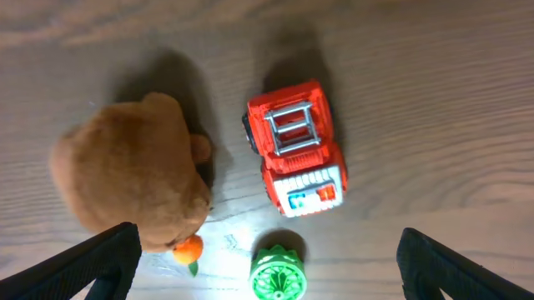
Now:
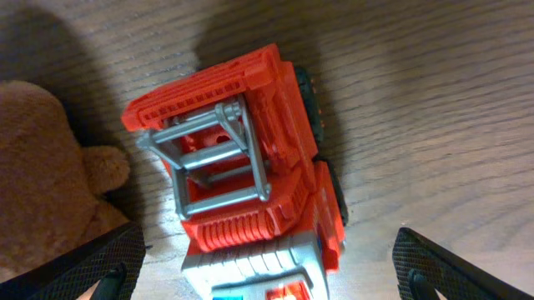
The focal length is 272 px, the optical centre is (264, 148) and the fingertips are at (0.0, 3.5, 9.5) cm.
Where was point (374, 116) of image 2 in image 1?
[360, 122]
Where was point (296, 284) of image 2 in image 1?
[330, 186]
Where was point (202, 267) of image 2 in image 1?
[283, 180]
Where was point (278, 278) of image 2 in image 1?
[321, 184]
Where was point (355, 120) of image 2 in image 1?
[349, 124]
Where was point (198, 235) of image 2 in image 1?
[283, 163]
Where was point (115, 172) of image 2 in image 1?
[205, 151]
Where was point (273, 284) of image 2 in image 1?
[319, 187]
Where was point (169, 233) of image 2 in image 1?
[227, 198]
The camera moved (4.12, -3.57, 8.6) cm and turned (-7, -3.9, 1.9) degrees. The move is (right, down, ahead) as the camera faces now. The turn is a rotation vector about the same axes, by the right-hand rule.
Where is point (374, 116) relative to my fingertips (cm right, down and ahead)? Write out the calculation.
In image 1: (360, 122)
Lens distortion: small
Without the rotation = (360, 122) rotated by (7, 3.9, -1.9) degrees = (382, 83)
Parallax in y = 83 - 116 = -33 px
Pixels from centre = 83 - 148 = -65 px
Depth = (focal length × move down - pixels from centre × move ahead) / parallax = (272 × (-3.57) - (-65) × 8.6) / (-33) = (-971.04 - (-559)) / (-33) = -412.04 / (-33) = 12.5 cm
Right of the camera = (x - centre x) × depth / focal length = (374 - 264) × 12.5 / 272 = 5.1 cm
Down from the camera = (y - centre y) × depth / focal length = (116 - 148) × 12.5 / 272 = -1.5 cm
From the fingertips = (right, down, depth) - fingertips = (5.1, -1.5, 12.5) - (0.0, 3.5, 9.5) = (5.1, -5.0, 3.0) cm
Is that point where the fingertips would close? no
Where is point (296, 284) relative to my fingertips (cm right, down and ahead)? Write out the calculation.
In image 1: (330, 186)
Lens distortion: small
Without the rotation = (330, 186) rotated by (7, 3.9, -1.9) degrees = (350, 150)
Parallax in y = 150 - 284 = -134 px
Pixels from centre = 150 - 148 = 2 px
Depth = (focal length × move down - pixels from centre × move ahead) / parallax = (272 × (-3.57) - 2 × 8.6) / (-134) = (-971.04 - 17.2) / (-134) = -988.24 / (-134) = 7.4 cm
Right of the camera = (x - centre x) × depth / focal length = (296 - 264) × 7.4 / 272 = 0.9 cm
Down from the camera = (y - centre y) × depth / focal length = (284 - 148) × 7.4 / 272 = 3.7 cm
From the fingertips = (right, down, depth) - fingertips = (0.9, 3.7, 7.4) - (0.0, 3.5, 9.5) = (0.9, 0.2, -2.1) cm
Is that point where the fingertips would close? yes
